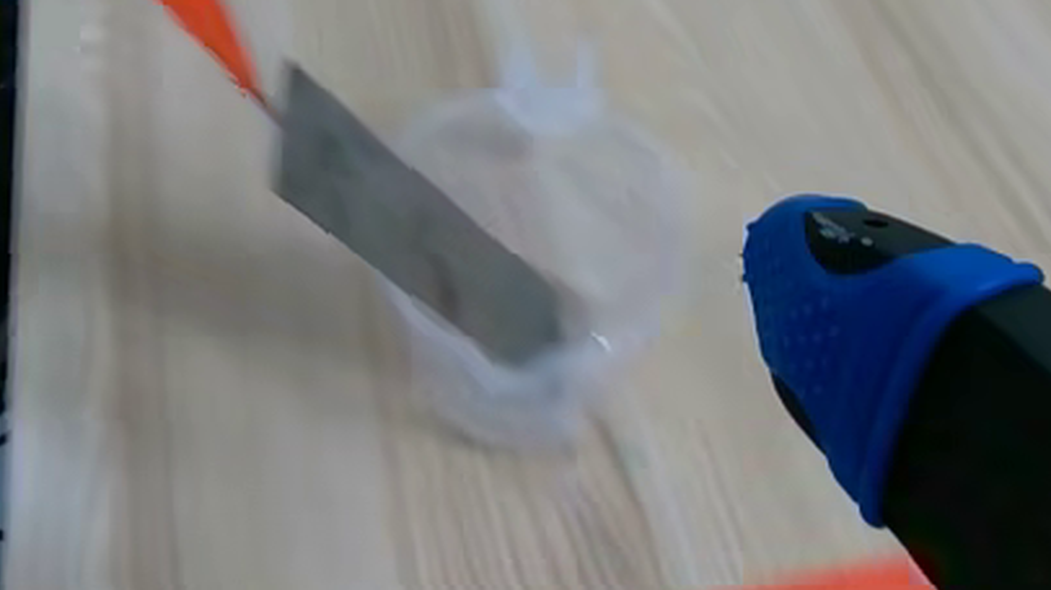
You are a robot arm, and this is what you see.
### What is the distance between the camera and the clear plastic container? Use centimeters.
40.3 cm, roughly.

